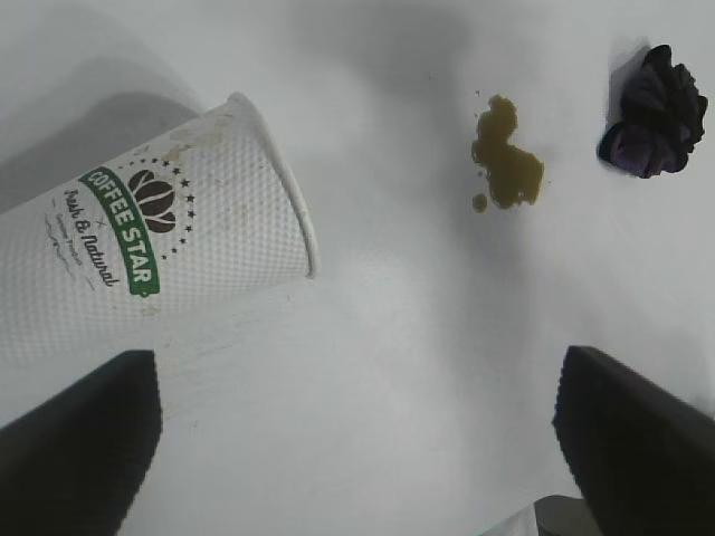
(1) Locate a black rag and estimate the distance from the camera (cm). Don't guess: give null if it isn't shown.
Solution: (656, 112), 33 centimeters
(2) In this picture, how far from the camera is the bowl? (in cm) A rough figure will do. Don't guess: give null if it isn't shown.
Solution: null
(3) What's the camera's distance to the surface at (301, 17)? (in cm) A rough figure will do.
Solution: 28 centimeters
